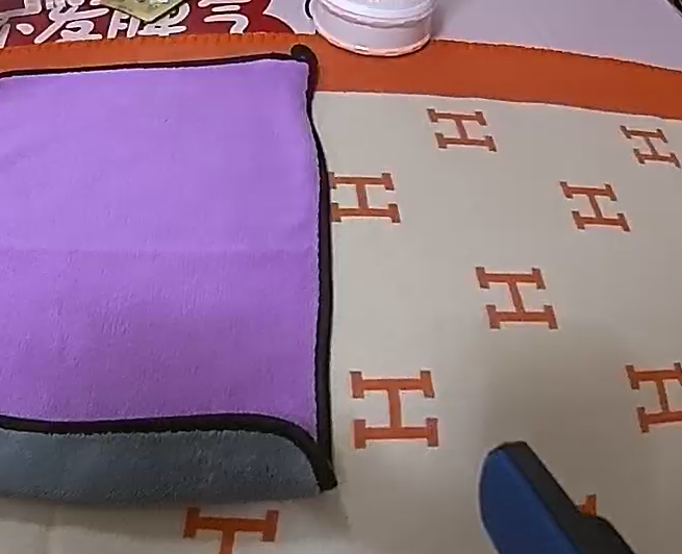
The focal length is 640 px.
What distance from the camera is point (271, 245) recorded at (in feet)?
1.292

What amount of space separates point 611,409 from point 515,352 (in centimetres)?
7.1

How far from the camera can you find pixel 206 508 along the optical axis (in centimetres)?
30.3

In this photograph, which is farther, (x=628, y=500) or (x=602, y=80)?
(x=602, y=80)

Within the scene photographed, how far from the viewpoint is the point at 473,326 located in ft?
1.248

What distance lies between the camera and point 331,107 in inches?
18.85

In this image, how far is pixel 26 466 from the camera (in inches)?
11.40

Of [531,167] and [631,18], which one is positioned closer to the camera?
[531,167]

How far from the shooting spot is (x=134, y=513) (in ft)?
0.973

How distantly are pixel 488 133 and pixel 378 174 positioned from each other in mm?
104

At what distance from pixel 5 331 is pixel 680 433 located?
0.417 meters

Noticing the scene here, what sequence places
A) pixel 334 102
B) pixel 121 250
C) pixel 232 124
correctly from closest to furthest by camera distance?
pixel 121 250
pixel 232 124
pixel 334 102

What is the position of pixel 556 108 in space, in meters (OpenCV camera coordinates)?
(0.186, -0.139, 0.508)

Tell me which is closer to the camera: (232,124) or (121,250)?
(121,250)

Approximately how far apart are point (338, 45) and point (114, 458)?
1.262 ft

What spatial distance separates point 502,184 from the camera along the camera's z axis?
450 millimetres

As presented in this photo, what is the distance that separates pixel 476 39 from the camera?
0.554 metres

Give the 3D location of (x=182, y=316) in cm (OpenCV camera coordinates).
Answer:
(-9.1, 2.3, 36.0)

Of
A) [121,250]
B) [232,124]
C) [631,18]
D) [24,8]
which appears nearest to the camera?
[121,250]

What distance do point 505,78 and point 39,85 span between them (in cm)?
39.3

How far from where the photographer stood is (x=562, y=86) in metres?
0.527

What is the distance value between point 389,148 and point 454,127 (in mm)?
61

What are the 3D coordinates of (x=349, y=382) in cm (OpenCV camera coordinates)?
(0.5, 5.9, 35.2)
